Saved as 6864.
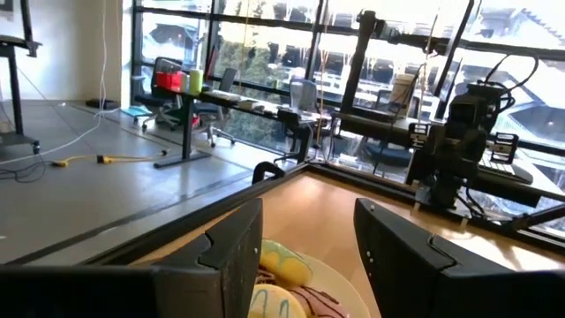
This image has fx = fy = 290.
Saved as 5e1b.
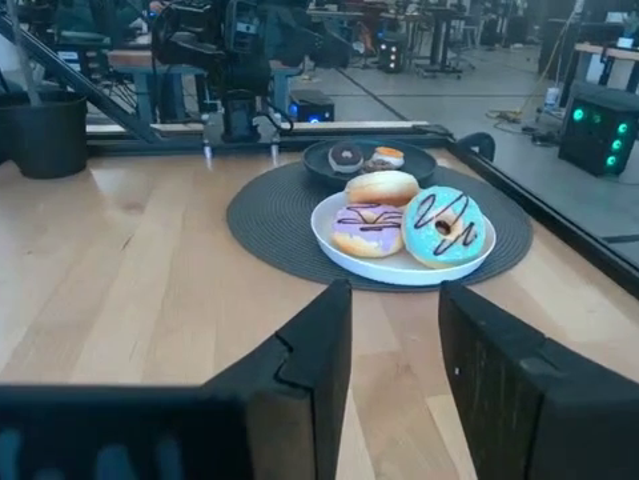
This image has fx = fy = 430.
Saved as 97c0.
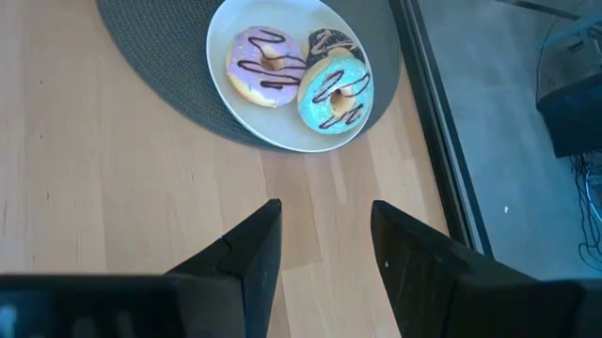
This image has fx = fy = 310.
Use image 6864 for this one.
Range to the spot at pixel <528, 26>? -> ~2.78 m.
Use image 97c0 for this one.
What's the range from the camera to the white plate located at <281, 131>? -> ~0.31 m.
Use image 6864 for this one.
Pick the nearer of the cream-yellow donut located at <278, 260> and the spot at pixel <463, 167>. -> The cream-yellow donut located at <278, 260>.
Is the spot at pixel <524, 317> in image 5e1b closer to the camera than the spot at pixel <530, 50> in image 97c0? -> Yes.
